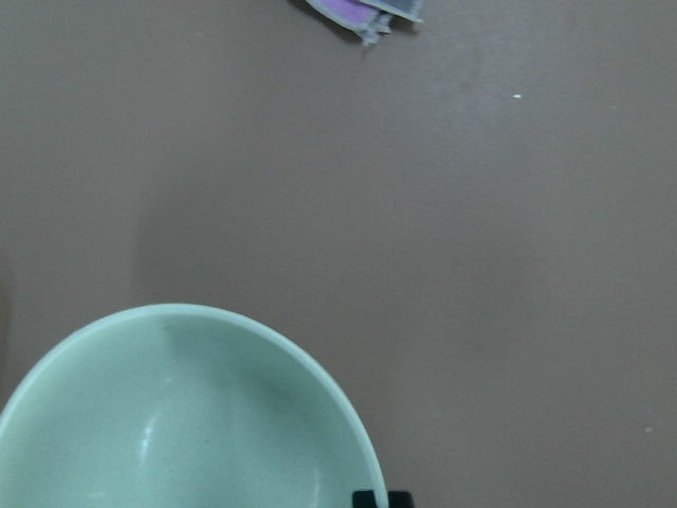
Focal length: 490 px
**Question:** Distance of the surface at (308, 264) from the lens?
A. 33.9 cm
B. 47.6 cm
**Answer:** A

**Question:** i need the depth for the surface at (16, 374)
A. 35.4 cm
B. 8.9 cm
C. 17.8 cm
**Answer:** A

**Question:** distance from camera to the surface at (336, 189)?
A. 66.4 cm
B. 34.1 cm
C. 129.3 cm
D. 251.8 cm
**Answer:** B

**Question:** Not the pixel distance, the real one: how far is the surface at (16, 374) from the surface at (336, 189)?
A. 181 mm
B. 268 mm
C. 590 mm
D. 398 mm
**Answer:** B

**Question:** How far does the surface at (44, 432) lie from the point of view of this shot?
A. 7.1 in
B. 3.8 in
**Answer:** A

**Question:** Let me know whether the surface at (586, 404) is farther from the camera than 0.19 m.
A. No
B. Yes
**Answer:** B

